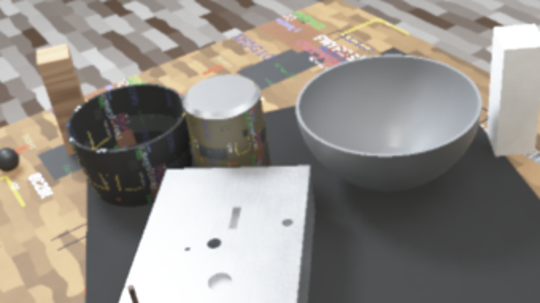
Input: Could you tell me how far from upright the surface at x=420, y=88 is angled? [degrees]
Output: 23
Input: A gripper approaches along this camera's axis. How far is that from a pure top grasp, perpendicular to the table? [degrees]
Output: 54
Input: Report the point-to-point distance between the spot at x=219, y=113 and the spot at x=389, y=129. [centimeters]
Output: 20
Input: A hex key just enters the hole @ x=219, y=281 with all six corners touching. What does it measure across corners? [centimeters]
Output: 2
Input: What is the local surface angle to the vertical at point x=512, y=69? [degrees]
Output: 0
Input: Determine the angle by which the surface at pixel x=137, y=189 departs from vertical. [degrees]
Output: 9
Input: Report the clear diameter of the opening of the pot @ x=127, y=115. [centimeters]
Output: 12
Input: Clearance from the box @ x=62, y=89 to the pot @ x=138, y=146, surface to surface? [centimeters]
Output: 2
